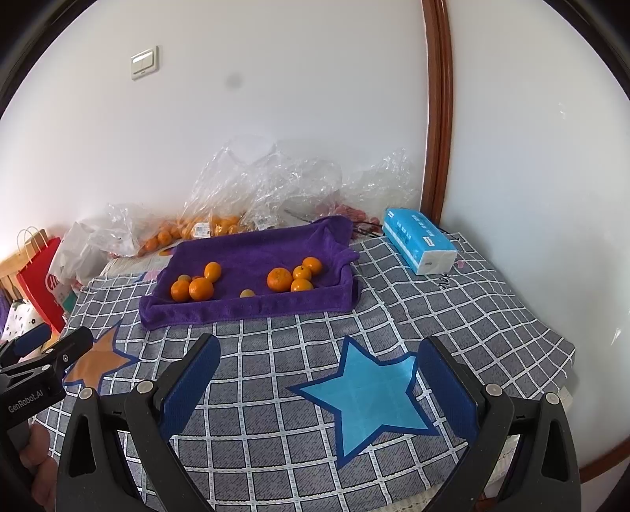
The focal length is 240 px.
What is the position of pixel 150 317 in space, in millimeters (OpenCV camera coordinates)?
(-270, 78, 315)

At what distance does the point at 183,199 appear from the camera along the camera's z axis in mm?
581

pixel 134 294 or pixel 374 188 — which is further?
pixel 374 188

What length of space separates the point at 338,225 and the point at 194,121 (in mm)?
458

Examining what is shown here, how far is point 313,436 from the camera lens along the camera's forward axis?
211 millimetres

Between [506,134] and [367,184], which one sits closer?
[506,134]

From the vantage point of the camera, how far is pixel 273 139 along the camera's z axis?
546 mm

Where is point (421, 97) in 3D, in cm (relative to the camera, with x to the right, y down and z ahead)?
(29.2, -48.7, 52.0)

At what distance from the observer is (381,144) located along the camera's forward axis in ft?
1.94

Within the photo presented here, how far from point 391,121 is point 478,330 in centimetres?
56.0

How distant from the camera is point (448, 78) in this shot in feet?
1.43

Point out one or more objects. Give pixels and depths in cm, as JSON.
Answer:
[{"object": "blue star", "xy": [370, 398], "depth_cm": 24.3}, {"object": "tissue pack", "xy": [419, 244], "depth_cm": 39.4}, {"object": "grey checked cloth", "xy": [275, 394], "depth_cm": 24.8}]

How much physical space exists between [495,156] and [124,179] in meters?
0.98

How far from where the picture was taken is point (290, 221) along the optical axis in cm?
53.9

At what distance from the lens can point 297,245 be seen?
0.50m

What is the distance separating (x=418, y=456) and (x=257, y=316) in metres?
0.29

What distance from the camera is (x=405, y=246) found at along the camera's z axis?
0.43 metres

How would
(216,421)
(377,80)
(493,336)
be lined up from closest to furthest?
1. (216,421)
2. (493,336)
3. (377,80)
